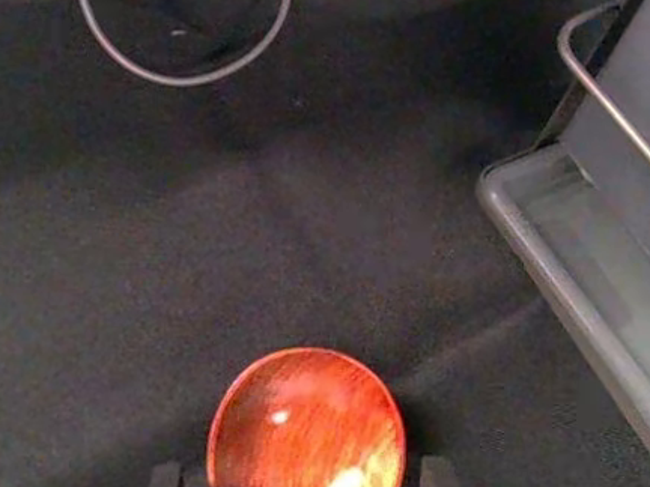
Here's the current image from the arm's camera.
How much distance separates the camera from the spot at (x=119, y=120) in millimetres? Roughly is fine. 267 mm
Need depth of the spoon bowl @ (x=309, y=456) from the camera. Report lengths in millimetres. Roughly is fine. 191 mm
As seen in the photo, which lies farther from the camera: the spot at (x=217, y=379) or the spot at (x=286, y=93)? The spot at (x=286, y=93)
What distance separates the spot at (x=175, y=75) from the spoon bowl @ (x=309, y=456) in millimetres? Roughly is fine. 188 mm
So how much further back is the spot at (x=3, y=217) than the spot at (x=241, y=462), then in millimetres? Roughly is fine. 53 mm
